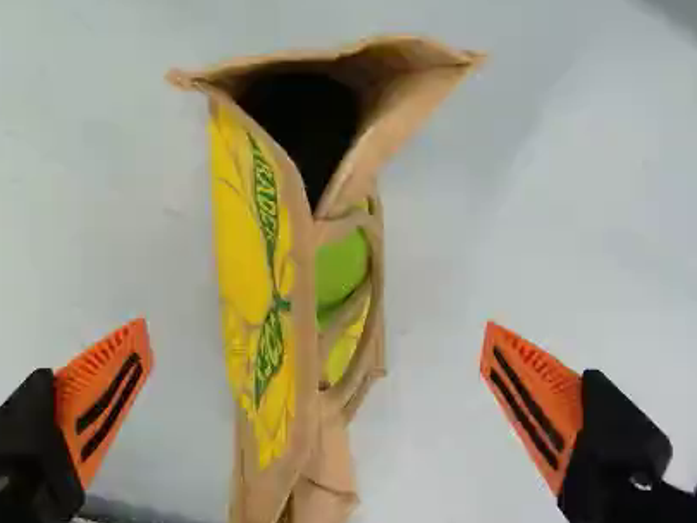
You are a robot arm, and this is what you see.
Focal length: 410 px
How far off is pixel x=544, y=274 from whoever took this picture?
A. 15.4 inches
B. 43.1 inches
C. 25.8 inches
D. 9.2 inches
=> C
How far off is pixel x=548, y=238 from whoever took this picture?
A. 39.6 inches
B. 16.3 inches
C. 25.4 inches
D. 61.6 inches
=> C
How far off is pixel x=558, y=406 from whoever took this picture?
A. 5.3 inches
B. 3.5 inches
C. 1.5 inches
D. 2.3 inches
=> A
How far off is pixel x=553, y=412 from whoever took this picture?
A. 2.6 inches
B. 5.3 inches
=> B
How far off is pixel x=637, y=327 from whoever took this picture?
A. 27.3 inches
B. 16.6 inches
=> A
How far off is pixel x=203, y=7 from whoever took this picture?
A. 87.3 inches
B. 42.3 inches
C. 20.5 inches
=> C
